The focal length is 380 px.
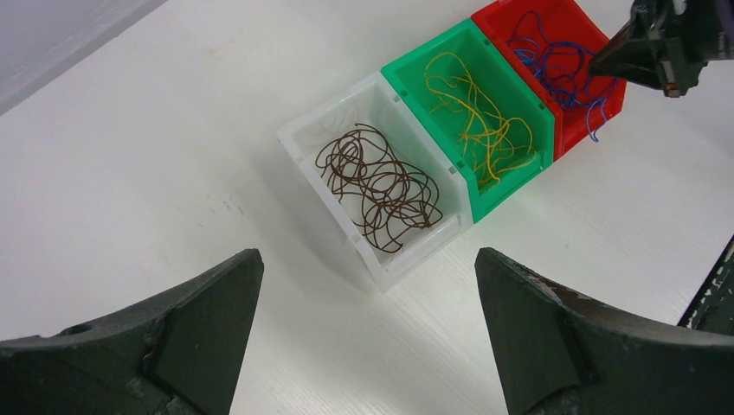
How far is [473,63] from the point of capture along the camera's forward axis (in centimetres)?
41.4

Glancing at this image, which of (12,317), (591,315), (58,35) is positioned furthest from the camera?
(58,35)

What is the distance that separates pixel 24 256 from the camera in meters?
0.365

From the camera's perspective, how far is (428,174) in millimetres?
389

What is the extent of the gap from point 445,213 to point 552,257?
0.139 metres

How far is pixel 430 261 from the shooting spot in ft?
1.340

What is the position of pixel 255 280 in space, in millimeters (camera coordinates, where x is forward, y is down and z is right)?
(140, 27, -44)

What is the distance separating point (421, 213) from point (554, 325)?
0.325 meters

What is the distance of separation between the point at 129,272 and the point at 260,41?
0.298 meters

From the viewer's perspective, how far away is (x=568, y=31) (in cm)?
43.0

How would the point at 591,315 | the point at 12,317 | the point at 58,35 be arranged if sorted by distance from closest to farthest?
the point at 591,315 → the point at 12,317 → the point at 58,35

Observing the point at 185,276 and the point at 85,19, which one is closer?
the point at 185,276

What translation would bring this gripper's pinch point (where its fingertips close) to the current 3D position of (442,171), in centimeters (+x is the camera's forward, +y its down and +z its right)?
(20.8, -5.4, 6.8)

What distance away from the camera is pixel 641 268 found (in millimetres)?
433

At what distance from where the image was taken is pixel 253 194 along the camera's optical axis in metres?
0.404

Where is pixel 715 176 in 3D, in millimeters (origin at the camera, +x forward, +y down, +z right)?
(473, -41, 437)

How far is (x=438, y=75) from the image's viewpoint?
42.1cm

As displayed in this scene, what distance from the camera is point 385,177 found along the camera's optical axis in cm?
41.7

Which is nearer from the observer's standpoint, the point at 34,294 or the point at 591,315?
the point at 591,315

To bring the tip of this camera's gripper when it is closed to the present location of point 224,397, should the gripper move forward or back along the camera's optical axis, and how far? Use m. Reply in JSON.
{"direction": "back", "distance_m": 0.039}

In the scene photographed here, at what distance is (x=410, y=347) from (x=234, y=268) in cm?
30.5

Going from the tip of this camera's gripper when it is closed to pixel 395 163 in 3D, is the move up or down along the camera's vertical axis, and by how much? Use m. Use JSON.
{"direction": "up", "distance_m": 0.068}

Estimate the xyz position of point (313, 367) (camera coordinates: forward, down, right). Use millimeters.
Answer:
(371, 158, -59)

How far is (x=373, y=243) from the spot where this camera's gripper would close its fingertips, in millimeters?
254

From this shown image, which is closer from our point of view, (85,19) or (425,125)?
(425,125)

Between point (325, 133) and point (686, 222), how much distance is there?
1.474 ft

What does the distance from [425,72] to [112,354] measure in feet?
1.298
